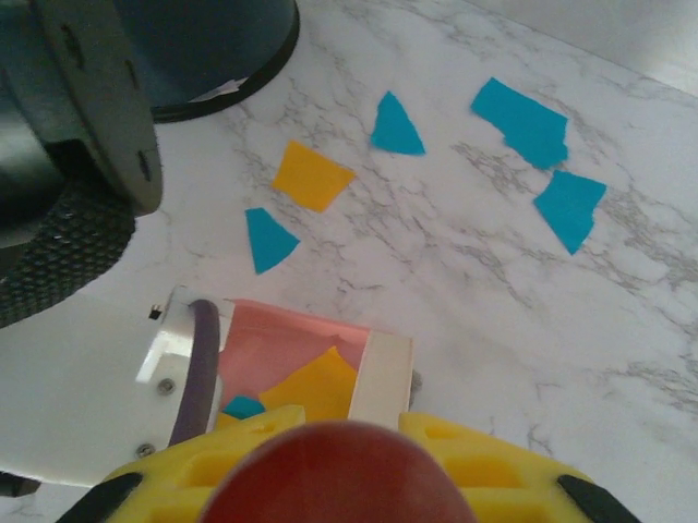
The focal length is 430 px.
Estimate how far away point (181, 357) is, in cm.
13.7
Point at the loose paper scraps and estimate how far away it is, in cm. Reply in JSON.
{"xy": [311, 174], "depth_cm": 33.1}
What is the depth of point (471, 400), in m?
0.26
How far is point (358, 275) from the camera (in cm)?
29.6
